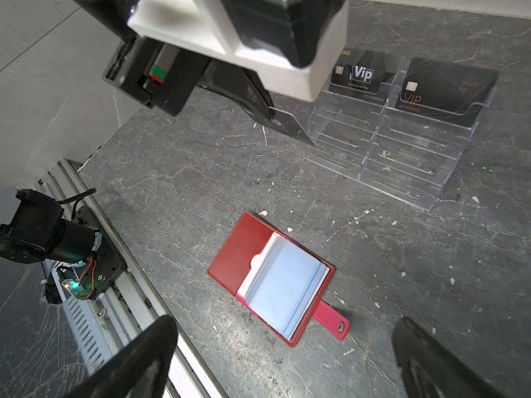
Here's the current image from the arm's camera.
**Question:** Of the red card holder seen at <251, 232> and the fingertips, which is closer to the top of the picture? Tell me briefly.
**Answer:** The red card holder seen at <251, 232> is nearer the top of the picture than the fingertips.

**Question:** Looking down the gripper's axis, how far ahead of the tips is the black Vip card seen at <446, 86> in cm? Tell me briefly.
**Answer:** 21.5 centimeters along the approach axis.

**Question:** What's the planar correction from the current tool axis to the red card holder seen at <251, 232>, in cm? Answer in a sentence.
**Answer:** The gripper should go 4.9 centimeters left and 10.8 centimeters down.

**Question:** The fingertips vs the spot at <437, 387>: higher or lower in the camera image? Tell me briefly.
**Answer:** In the camera image, the fingertips appear higher than the spot at <437, 387>.

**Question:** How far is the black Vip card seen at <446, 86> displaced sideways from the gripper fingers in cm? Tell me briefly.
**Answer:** Should be 18.5 centimeters right.

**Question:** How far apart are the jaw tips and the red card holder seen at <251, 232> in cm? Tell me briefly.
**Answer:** 24.8 centimeters away.

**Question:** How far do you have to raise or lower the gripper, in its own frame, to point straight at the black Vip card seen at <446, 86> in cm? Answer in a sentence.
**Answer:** Shift 8.0 centimeters up to line up.

